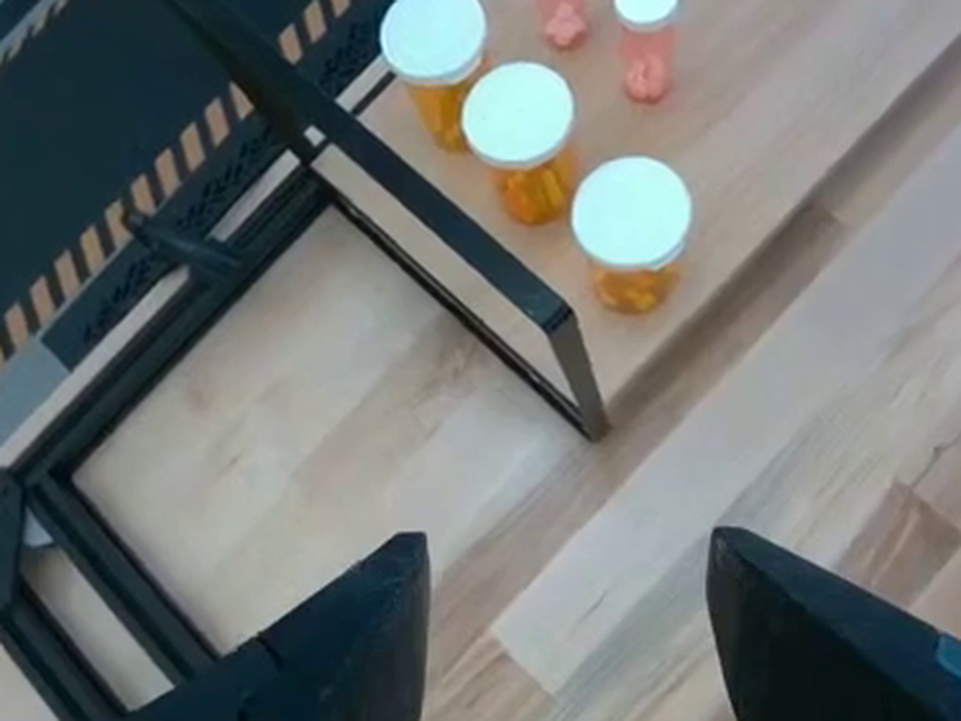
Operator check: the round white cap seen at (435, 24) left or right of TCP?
left
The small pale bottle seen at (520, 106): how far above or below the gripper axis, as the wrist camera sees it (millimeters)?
up: 63 millimeters
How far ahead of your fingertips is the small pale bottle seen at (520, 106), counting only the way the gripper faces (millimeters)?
261 millimeters
